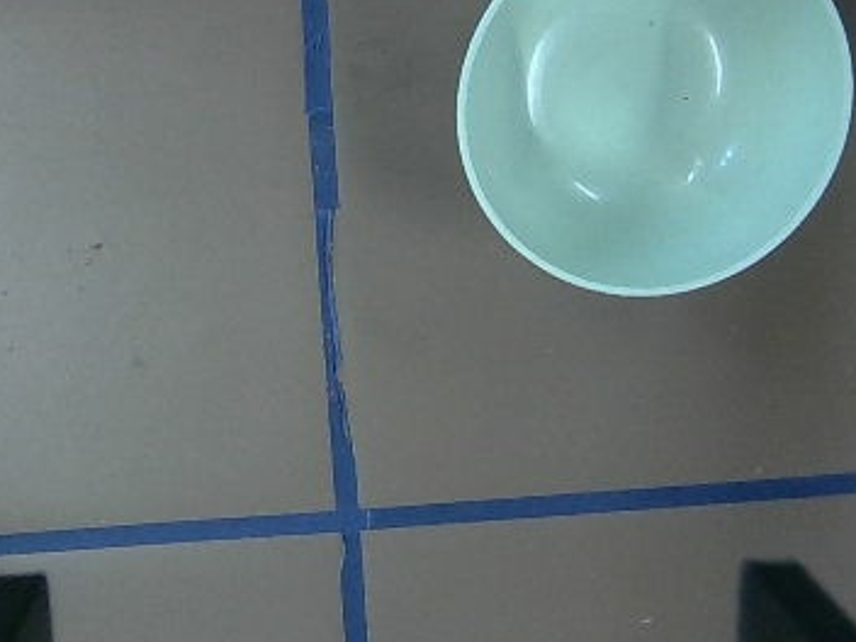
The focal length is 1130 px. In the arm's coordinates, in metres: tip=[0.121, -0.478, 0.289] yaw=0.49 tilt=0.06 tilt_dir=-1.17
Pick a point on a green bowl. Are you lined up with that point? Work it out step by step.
Green bowl: pixel (652, 100)
Going straight down, the gripper lands at: (338, 204)
Error right in the image ≈ 0.122 m
Error up in the image ≈ 0.039 m
Image right, in the arm's axes = (cos(yaw), sin(yaw)) = (cos(0.49), sin(0.49)) = (0.882, 0.471)
Image up, in the arm's axes = (-sin(yaw), cos(yaw)) = (-0.471, 0.882)
Move = error right × image right + error up × image up = 0.122 × (0.882, 0.471) + 0.039 × (-0.471, 0.882) = (0.089, 0.092) m
New position = tip + move = (0.121, -0.478) + (0.089, 0.092) = (0.210, -0.386) m
Length of the move = √(0.089² + 0.092²) = 0.128 m
Lined up (within 0.02 m)? 0.128 ≥ 0.02, so no
